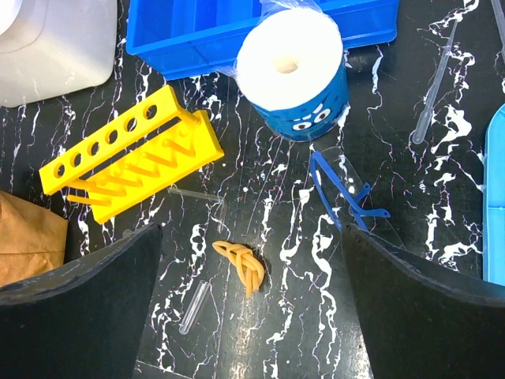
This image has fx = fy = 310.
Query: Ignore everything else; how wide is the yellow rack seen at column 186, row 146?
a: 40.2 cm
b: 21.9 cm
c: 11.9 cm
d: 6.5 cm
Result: c
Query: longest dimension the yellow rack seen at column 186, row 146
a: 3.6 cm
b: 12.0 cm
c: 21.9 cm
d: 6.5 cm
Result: c
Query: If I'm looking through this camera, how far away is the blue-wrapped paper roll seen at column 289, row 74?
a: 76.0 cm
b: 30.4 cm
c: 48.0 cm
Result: b
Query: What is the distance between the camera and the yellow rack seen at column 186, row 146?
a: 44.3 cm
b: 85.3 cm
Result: a
